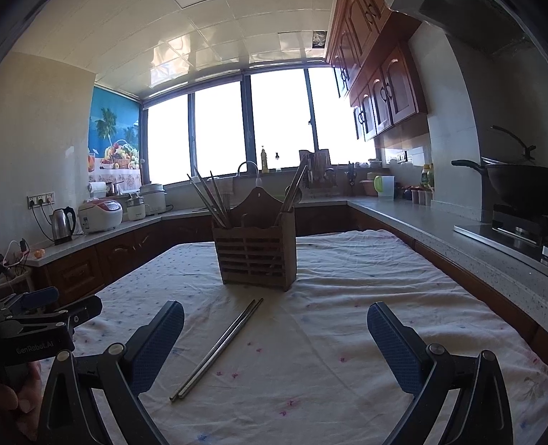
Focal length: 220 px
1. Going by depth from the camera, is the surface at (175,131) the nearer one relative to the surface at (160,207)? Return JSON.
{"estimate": false}
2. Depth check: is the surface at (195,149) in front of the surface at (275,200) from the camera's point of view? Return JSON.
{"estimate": false}
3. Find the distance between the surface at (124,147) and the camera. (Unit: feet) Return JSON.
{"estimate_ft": 6.3}
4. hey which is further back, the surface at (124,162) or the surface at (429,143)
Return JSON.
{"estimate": "surface at (124,162)"}
